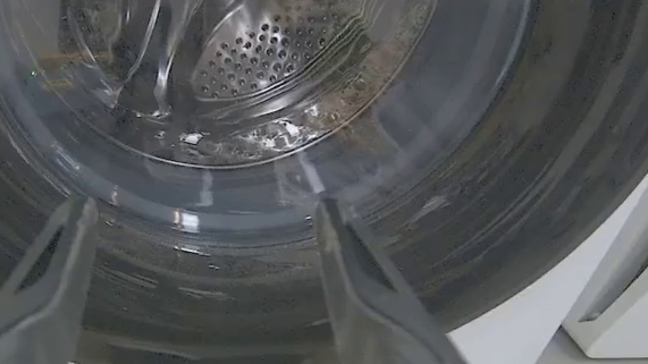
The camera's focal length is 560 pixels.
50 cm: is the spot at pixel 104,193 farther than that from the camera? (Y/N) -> N.
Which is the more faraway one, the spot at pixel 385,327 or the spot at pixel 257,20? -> The spot at pixel 257,20 is further.
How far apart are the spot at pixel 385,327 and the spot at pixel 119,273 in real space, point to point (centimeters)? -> I get 30.7 cm.
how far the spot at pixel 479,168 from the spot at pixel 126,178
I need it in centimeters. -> It comes to 23.1 cm.
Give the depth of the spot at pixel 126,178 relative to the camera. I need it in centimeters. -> Depth: 36.2 cm.
